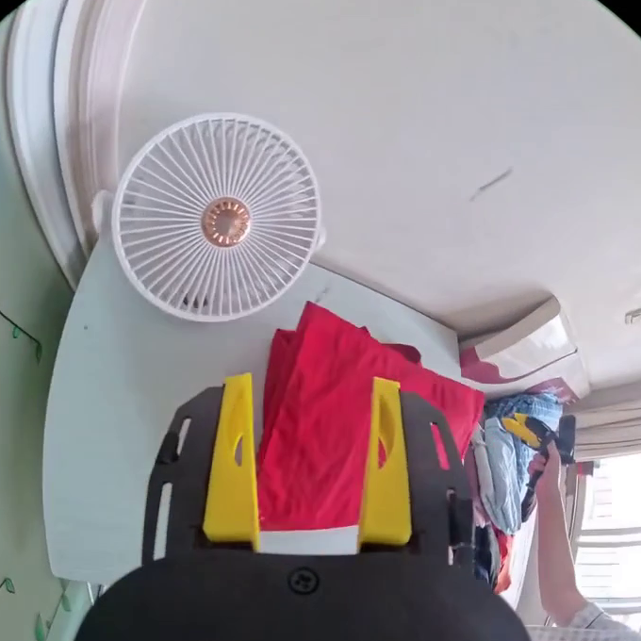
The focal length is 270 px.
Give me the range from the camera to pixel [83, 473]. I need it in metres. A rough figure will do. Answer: 0.19 m.
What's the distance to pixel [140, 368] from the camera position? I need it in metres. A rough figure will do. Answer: 0.28 m.
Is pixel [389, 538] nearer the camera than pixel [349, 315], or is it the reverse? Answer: Pixel [389, 538].
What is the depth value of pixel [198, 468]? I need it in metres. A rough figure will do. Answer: 0.07 m.
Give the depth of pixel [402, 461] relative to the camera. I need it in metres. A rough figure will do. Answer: 0.07 m.
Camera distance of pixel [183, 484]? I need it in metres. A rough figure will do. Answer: 0.06 m.
